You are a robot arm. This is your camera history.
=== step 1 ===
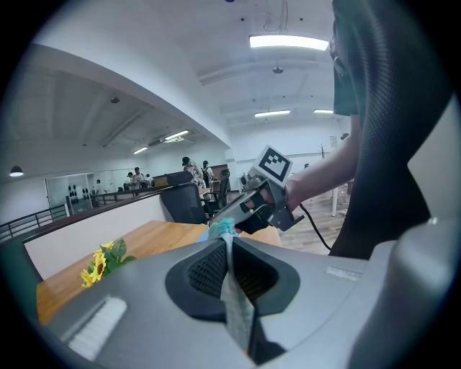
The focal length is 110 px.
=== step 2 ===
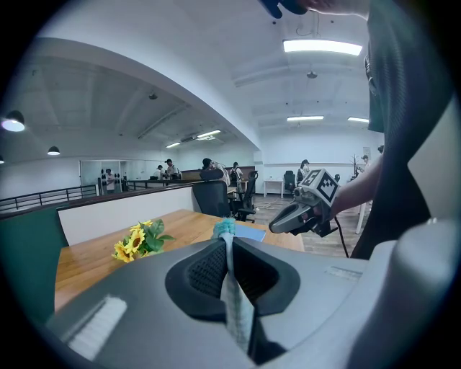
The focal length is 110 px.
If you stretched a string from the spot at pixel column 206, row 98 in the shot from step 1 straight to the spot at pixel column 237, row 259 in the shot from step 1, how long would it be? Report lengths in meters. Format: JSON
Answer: {"value_m": 3.42}
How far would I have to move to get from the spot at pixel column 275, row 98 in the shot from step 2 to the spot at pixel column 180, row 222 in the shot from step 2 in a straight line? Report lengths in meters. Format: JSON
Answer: {"value_m": 3.92}
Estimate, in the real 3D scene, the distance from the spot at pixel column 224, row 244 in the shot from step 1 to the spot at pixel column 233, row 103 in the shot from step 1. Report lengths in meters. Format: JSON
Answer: {"value_m": 4.14}
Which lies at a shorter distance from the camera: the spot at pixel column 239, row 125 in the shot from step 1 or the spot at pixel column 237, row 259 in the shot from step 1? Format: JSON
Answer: {"value": "spot at pixel column 237, row 259 in the shot from step 1"}
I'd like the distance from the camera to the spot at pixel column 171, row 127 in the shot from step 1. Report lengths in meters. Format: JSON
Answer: {"value_m": 3.84}
